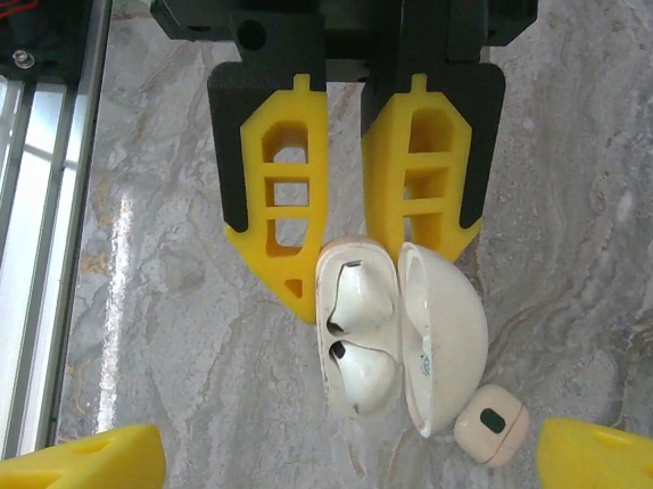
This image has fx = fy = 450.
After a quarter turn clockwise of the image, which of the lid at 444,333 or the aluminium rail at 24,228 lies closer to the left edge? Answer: the lid
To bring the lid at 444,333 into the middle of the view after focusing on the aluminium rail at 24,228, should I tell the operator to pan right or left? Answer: right
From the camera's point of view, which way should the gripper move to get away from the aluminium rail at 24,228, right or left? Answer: right
